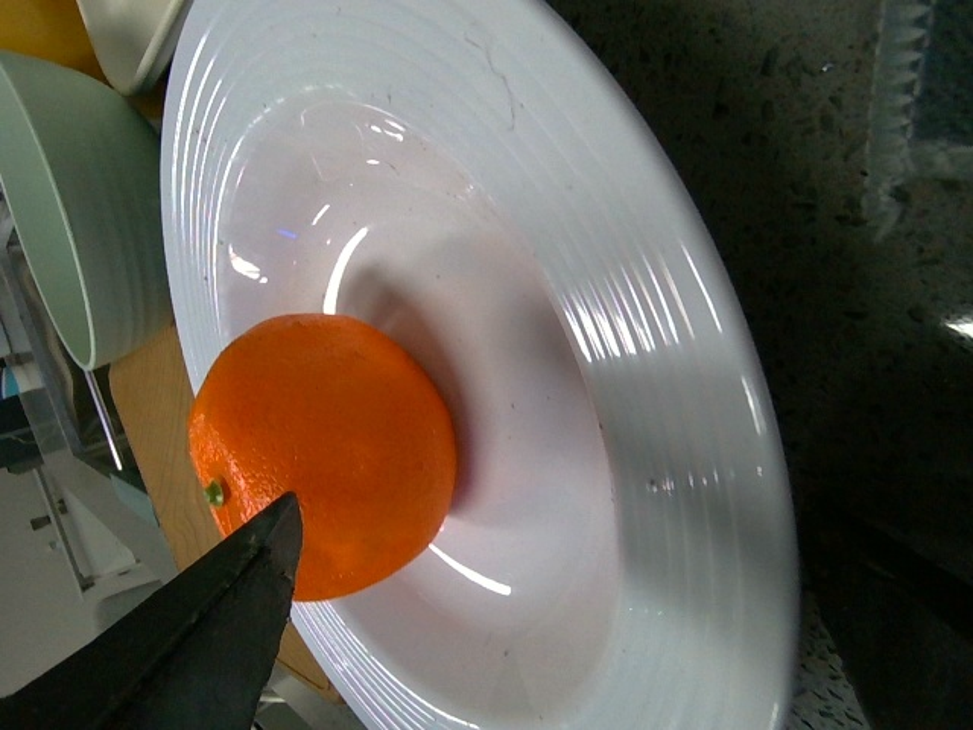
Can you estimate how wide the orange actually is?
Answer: 0.062m
